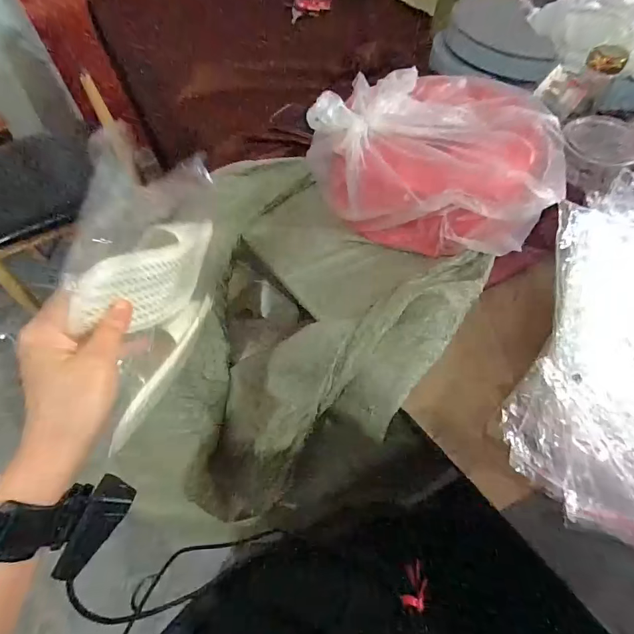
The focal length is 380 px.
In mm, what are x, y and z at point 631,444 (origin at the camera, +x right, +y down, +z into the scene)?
(323, 131, 386)

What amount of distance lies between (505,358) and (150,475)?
2.616 ft

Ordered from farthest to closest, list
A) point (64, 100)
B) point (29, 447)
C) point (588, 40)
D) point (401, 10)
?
point (64, 100) → point (401, 10) → point (588, 40) → point (29, 447)

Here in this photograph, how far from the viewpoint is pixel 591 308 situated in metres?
0.442

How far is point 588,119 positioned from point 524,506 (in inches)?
21.19

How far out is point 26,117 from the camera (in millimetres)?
1437

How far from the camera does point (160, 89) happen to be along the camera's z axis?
107.1cm

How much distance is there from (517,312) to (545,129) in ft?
0.760

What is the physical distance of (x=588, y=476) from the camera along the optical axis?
377 millimetres

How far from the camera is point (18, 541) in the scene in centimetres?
25.1

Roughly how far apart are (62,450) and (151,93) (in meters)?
1.144

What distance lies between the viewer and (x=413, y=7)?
884mm

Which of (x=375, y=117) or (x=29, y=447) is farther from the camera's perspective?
(x=375, y=117)

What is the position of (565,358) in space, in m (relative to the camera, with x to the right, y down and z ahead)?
(0.284, 0.047, 0.430)

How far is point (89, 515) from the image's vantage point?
286 mm

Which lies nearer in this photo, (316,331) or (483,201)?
(483,201)

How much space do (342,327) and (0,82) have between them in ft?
5.449

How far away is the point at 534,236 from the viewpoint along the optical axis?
49.8 cm

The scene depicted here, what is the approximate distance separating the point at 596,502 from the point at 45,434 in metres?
0.483

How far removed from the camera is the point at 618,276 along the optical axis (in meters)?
0.458

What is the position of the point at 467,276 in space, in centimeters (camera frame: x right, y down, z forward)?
(18.9, -5.1, 47.2)

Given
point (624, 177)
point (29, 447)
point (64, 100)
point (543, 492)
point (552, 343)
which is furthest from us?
point (64, 100)

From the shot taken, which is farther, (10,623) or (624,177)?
(624,177)
